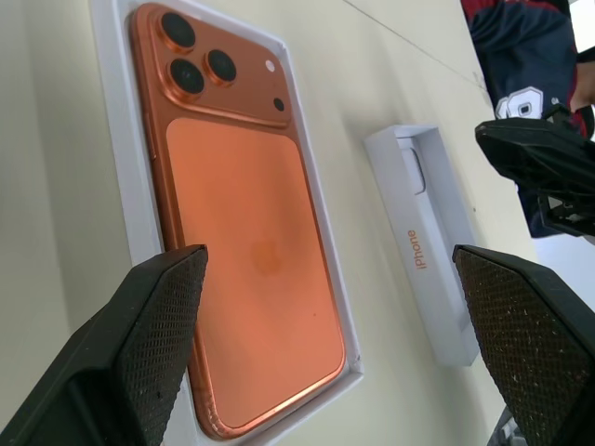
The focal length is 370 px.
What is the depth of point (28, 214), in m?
0.112
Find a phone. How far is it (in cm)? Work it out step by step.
Position in the image: (253, 318)
Endpoints: (203, 21), (277, 418)
Size in pixels = sqrt((277 - 203)^2 + (418 - 21)^2) = 404 px
Real size ≈ 15.6 cm
Distance = focal length * real size / size in pixels = 370 * 15.6 / 404 = 14.3 cm
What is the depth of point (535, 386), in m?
0.068
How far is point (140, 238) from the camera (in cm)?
12.0
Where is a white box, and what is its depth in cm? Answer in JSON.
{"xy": [112, 73], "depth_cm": 12.9}
